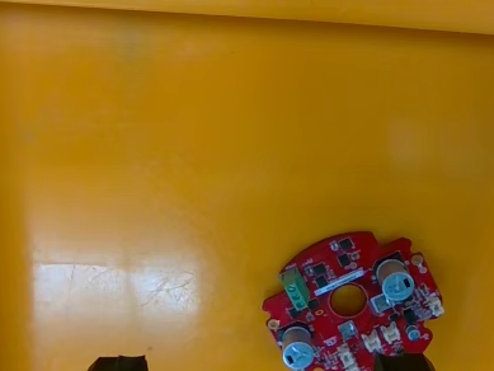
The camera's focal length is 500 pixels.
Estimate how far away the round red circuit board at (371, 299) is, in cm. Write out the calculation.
Real size ≈ 8.8 cm
Endpoints: (278, 344), (428, 272)
Size in the image = √((428 - 278)² + (344 - 272)²) = 166 px
Depth = focal length · real size / size in the image = 500 · 8.8 / 166 = 26.5 cm
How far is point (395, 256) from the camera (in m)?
0.258
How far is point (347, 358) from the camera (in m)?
0.271
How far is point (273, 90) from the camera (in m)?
0.228
